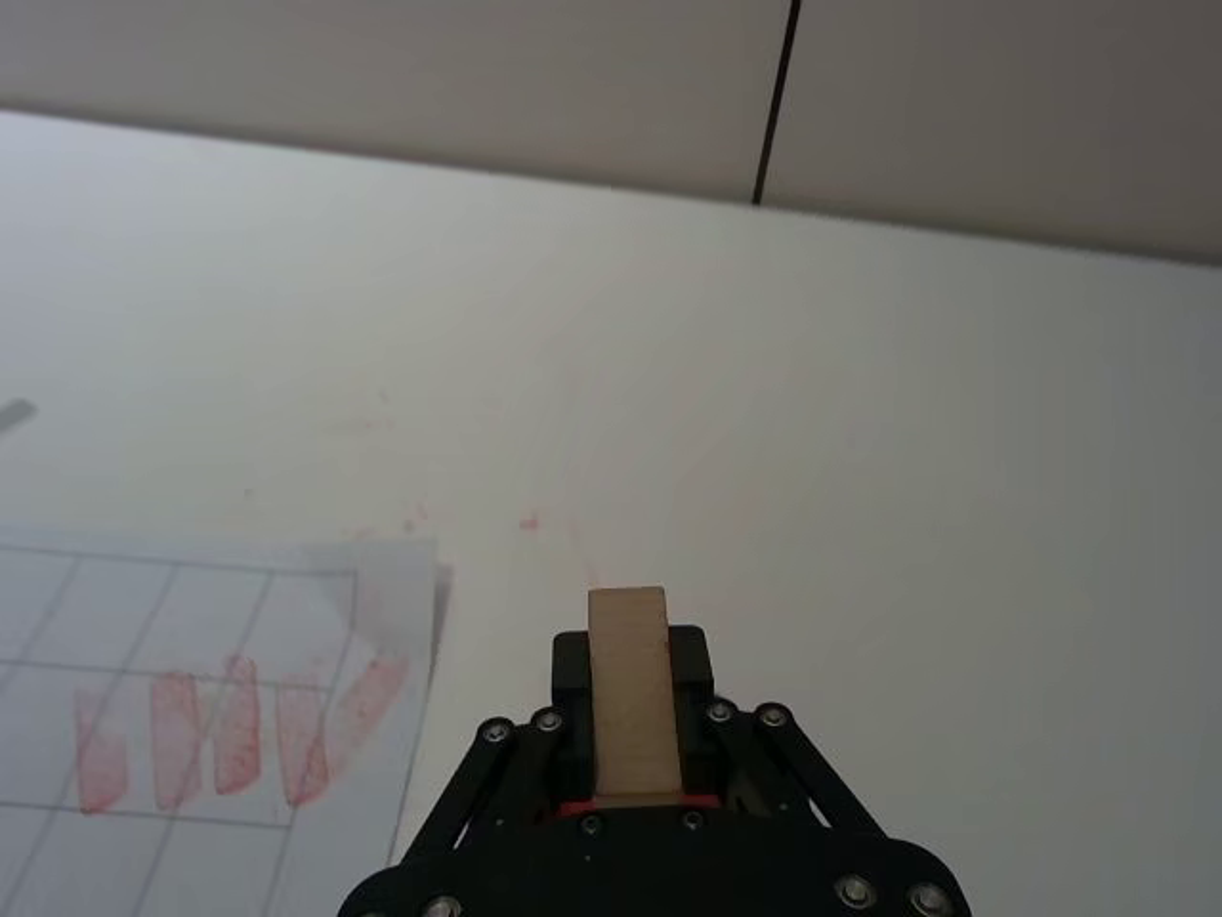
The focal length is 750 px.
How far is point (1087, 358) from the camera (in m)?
0.333
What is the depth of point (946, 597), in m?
0.261
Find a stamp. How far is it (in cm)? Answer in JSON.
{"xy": [631, 713], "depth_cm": 14.8}
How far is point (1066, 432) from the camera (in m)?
0.309
